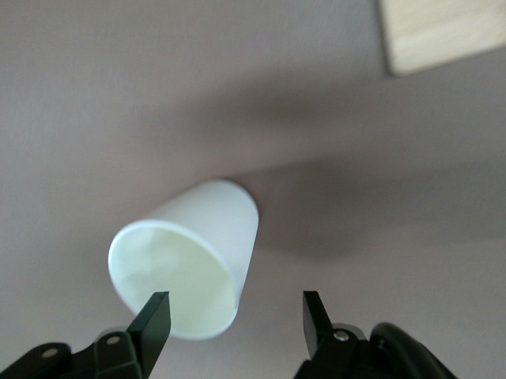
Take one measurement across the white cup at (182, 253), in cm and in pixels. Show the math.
Physical span: about 7.4 cm
Opposite edges: (115, 237), (247, 270)
Apparent span = sqrt((247 - 115)^2 + (270 - 237)^2) = 136 px
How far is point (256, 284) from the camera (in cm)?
25.5
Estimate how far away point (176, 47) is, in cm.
19.2
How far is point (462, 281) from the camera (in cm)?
20.7
